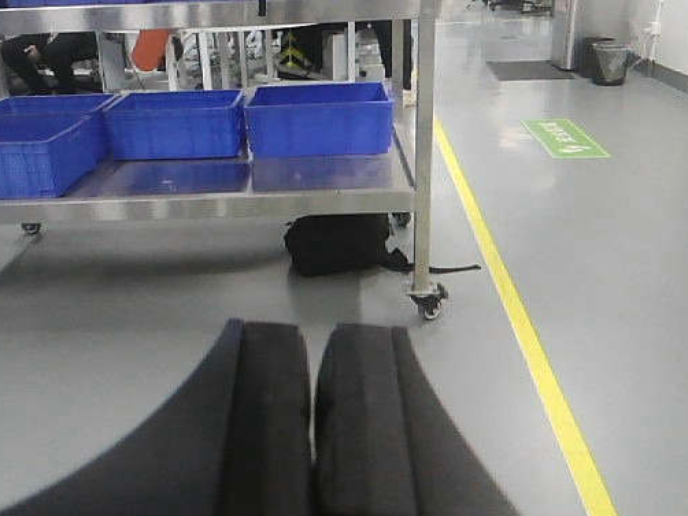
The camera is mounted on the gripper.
Q1. From where this photo was taken, how far away is the surface at x=347, y=264 in cm?
A1. 217 cm

Q2. Depth to the surface at x=420, y=397, please. Give it in cm.
A2. 10 cm

Q3. Depth reading at the surface at x=583, y=304 in cm?
A3. 197 cm

Q4. What's the distance to the surface at x=441, y=225 from the camera position in cm?
A4. 247 cm

Q5. what depth is the surface at x=404, y=267 at
Give it in cm.
A5. 215 cm

Q6. Tell me the distance from the viewpoint to the surface at x=542, y=163. Give it in cm.
A6. 302 cm

Q7. Less than 90 cm from the camera: is that where the surface at x=370, y=192 is? Write 1 for yes and 0 for no.
A7. 0

